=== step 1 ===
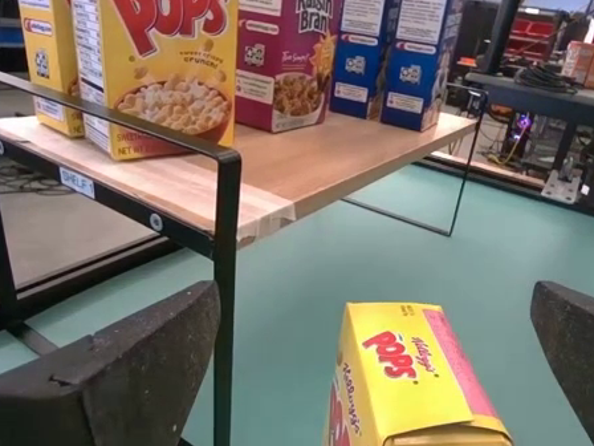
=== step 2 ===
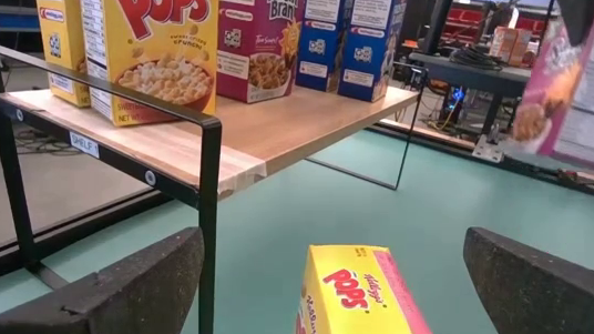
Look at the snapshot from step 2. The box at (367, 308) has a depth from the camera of 141 mm.
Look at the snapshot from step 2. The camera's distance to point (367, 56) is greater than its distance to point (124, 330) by 317 mm.
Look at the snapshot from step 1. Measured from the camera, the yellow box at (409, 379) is 140 mm away.
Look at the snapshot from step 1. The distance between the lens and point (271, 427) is 269 mm.
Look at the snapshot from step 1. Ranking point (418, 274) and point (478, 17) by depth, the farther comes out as point (478, 17).
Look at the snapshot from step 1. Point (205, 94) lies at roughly 245 mm from the camera.
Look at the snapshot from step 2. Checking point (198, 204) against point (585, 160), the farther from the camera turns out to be point (585, 160).
